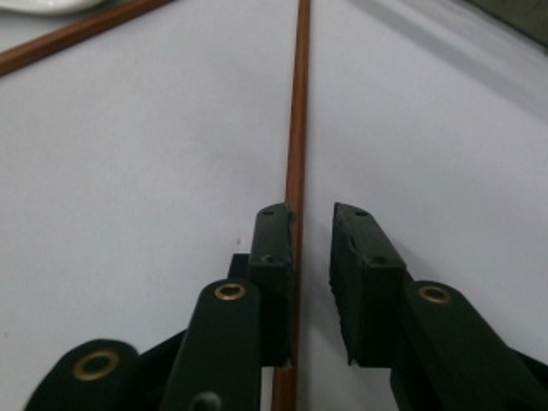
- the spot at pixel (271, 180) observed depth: 12.9 cm
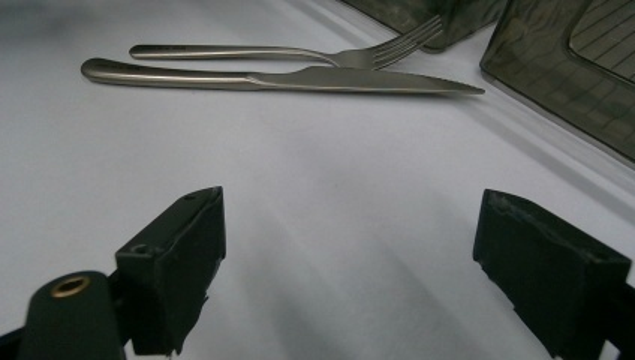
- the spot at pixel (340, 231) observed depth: 13.1 cm
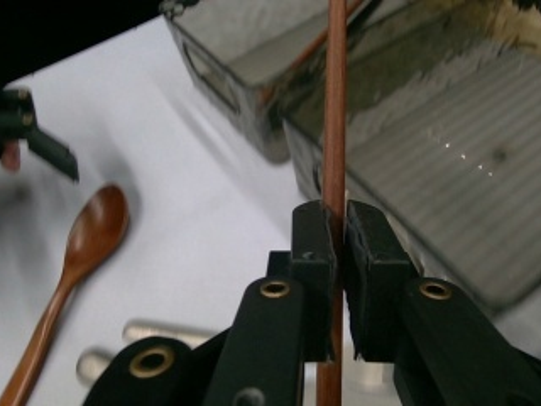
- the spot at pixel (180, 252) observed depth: 26.0 cm
